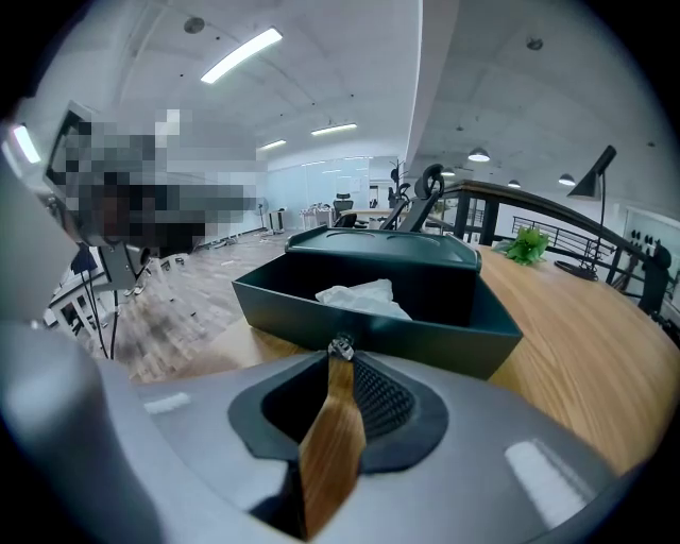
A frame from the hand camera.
Judging by depth only, is pixel x=377, y=173 nearer to the viewer than pixel x=189, y=282?

no

Judge whether pixel x=215, y=268 lies more than 500 centimetres away from the camera.

no

Quick one: depth of pixel x=327, y=147? I need it in centimetres.

approx. 437 centimetres

How far does the camera sit from pixel x=389, y=283? I need it in centimetres.

approx. 18 centimetres

I'd like to know the distance between pixel x=215, y=268 and pixel x=189, y=282. I need it in centimetres.

approx. 59 centimetres

